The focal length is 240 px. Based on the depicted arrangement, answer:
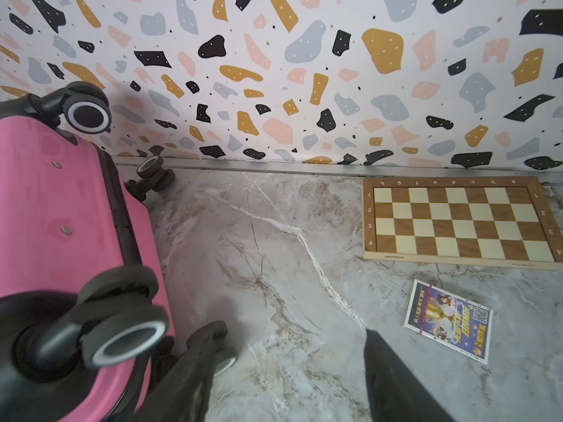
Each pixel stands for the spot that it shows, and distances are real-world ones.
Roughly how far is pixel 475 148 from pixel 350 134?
0.200m

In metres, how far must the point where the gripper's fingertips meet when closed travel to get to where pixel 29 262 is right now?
0.229

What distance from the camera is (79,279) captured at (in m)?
0.216

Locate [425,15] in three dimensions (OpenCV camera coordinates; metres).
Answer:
(0.159, -0.200, 0.253)

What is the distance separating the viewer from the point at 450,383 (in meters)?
0.271

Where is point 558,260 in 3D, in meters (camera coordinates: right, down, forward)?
(0.337, 0.057, 0.277)

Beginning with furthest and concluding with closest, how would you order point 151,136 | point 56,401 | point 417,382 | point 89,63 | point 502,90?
1. point 151,136
2. point 89,63
3. point 502,90
4. point 56,401
5. point 417,382

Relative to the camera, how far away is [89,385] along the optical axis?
0.591ft

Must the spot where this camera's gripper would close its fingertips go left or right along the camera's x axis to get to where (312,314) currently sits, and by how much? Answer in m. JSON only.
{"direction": "right", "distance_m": 0.041}

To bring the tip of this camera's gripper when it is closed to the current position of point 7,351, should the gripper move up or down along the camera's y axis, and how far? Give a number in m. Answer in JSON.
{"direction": "down", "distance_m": 0.030}

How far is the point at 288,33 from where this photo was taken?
303 mm

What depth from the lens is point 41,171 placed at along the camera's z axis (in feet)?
0.806

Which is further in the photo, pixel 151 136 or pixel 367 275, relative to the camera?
pixel 151 136

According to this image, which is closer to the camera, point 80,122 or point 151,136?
point 80,122

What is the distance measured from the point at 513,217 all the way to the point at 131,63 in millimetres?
611

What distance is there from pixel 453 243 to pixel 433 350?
0.429 feet

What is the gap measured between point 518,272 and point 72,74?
0.772m

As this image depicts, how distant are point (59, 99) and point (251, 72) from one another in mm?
240

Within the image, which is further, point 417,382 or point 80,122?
point 80,122

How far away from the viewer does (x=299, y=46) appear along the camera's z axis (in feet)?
1.024

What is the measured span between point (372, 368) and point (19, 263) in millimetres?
260

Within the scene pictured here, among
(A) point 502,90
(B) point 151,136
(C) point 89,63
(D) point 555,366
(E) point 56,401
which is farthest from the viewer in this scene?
(B) point 151,136

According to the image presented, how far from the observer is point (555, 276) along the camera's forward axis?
0.294 metres

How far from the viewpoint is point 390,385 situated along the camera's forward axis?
7.1cm

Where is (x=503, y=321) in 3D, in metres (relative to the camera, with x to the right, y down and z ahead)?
(0.275, 0.129, 0.285)

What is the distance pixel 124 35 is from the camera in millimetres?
359

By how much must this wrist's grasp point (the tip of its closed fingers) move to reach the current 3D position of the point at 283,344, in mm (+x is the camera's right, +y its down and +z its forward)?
(0, 122, 233)
